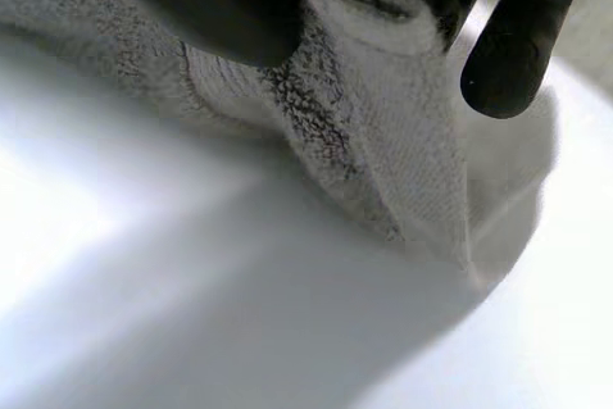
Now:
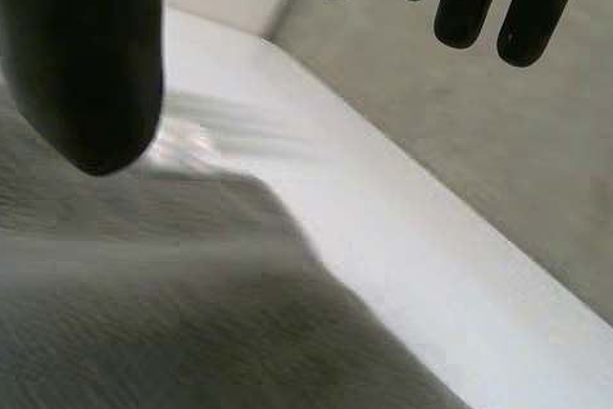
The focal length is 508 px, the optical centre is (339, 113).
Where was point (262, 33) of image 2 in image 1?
out of view
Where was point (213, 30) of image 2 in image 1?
out of view
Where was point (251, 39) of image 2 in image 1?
out of view
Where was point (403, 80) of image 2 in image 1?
out of view
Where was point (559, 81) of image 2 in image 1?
out of view
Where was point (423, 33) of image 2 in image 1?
out of view
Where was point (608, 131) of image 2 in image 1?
out of view
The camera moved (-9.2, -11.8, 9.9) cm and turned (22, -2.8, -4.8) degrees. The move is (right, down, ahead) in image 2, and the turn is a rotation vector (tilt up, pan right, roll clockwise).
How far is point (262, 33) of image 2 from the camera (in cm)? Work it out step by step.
In image 1: out of view, so can't triangulate
Estimated depth: about 90.0 cm
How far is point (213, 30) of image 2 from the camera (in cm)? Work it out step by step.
In image 1: out of view, so can't triangulate
Estimated depth: about 76.2 cm
